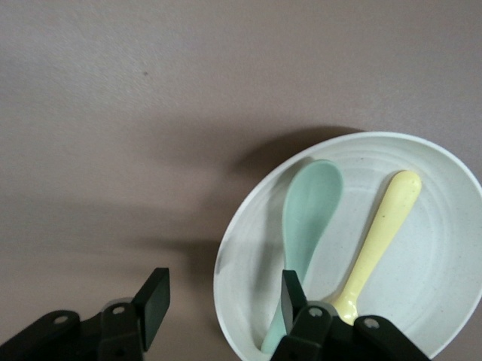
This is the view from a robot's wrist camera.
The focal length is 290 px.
Q: Toward the plate seen at (424, 286) in the image: is the muted green spoon seen at (313, 195) moved up or down?
A: up
B: down
A: B: down
Q: gripper too close to the plate seen at (424, 286). which way should it move sideways, left or right?
A: right
B: left
A: B: left
Q: To bring the muted green spoon seen at (313, 195) to the plate seen at (424, 286), should the robot move it toward the left or the right side of the image?
A: right
B: left
A: A: right
